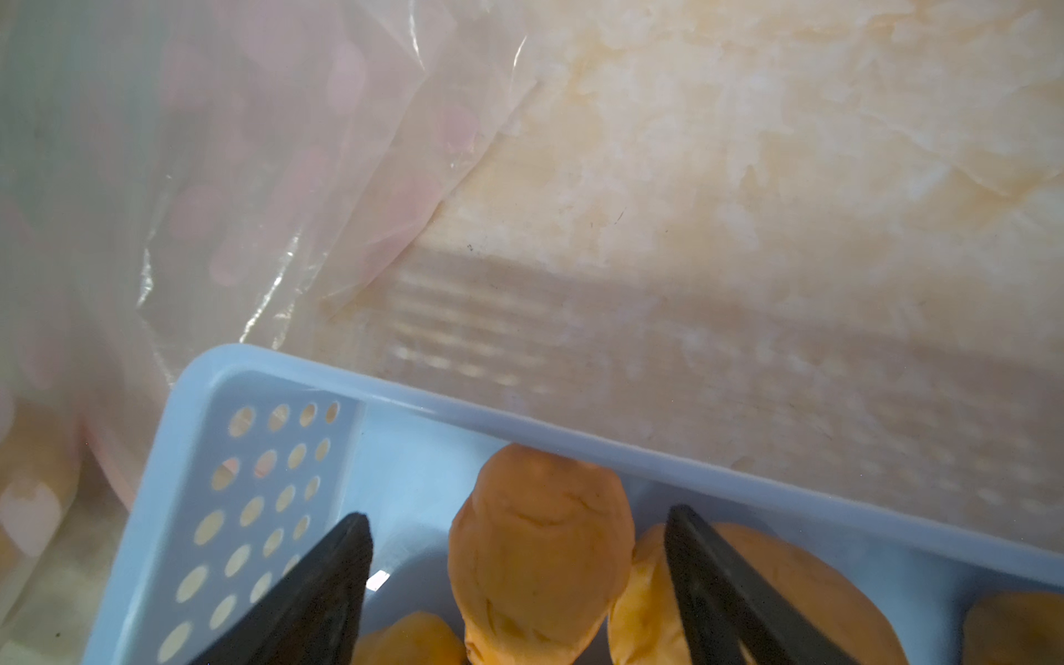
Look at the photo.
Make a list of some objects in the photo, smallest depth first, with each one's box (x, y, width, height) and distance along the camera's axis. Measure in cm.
- orange bread roll: [448, 444, 187, 221]; 10.0 cm
- orange bread roll: [608, 524, 299, 141]; 12.0 cm
- blue plastic basket: [83, 345, 981, 320]; 12.2 cm

